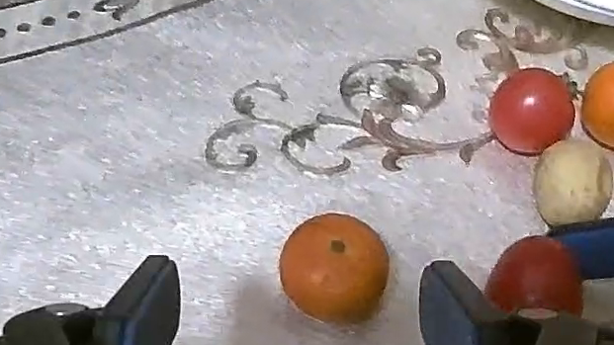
> Once the image is turned upside down by a half-turn rotation, is the red tomato located at (530, 107) on the left or right of the orange located at (332, 258)?
Options: right | left
left
> Which direction, right or left as seen by the camera, moves the orange located at (332, 258) horizontally farther from the red tomato located at (530, 107)?
Options: left | right
left
> If the photo is cropped starting at the upper edge, would the orange located at (332, 258) be removed before the red tomato located at (530, 107)?
Options: yes | no
no
> Pushing a blind up over this picture from the bottom, which disappears first: the red tomato located at (530, 107) or the orange located at (332, 258)?
Options: the red tomato | the orange
the orange
